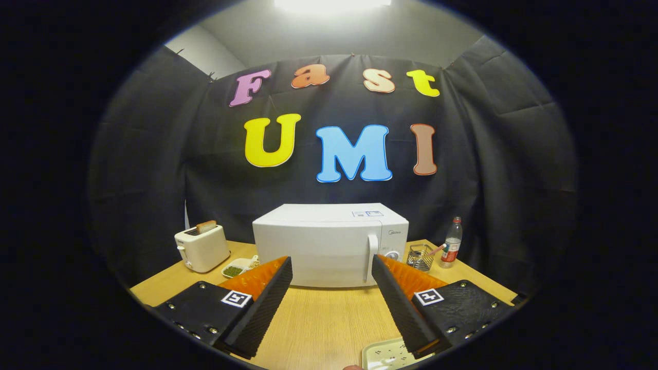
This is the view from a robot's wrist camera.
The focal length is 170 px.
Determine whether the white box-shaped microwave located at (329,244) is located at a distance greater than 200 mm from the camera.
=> Yep
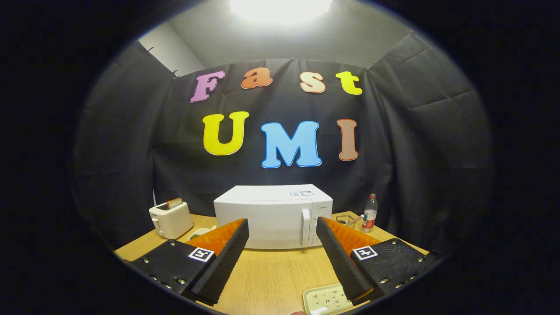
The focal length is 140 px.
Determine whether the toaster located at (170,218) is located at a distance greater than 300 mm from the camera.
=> Yep
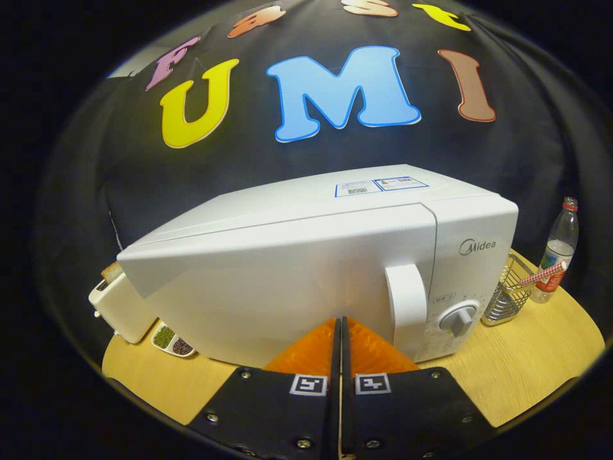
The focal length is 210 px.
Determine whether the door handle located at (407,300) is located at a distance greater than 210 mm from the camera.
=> Nope
